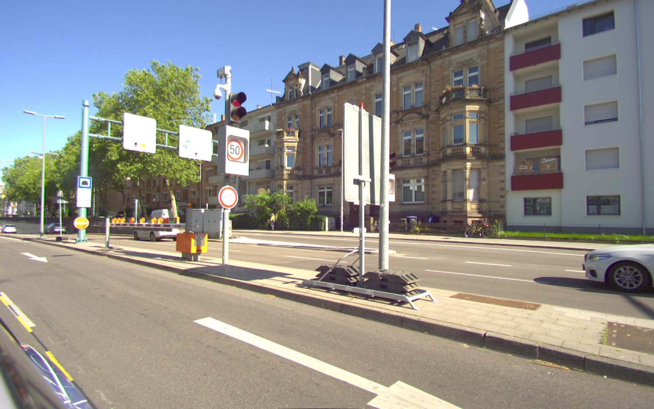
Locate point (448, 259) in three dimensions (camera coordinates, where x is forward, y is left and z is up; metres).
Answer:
(13.24, -4.93, -2.14)

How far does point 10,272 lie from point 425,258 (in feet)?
43.9

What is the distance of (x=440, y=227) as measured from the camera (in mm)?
23884

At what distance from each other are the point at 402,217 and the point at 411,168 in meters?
4.09

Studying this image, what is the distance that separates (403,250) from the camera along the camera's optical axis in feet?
56.2

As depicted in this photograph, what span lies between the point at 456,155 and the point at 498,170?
3.07 m

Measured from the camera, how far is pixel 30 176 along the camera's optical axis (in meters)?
74.5

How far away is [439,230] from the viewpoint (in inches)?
984

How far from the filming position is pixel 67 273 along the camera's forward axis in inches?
353

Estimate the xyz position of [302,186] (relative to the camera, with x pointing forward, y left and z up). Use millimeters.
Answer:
(36830, 2049, 1794)

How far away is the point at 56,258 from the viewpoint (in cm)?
1273

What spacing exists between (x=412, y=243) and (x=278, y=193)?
63.4 ft

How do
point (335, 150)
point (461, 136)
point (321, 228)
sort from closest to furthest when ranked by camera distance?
point (461, 136) < point (321, 228) < point (335, 150)

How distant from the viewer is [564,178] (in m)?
21.6

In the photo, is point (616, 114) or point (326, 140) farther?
point (326, 140)

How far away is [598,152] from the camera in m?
20.8

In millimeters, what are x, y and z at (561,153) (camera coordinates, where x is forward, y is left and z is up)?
(21772, -15326, 3084)

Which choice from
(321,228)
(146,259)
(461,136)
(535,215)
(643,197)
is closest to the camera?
(146,259)

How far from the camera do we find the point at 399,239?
910 inches

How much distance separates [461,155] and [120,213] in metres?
68.3

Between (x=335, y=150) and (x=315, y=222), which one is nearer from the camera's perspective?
(x=315, y=222)

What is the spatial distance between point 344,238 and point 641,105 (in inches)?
768

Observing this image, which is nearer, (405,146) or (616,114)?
(616,114)
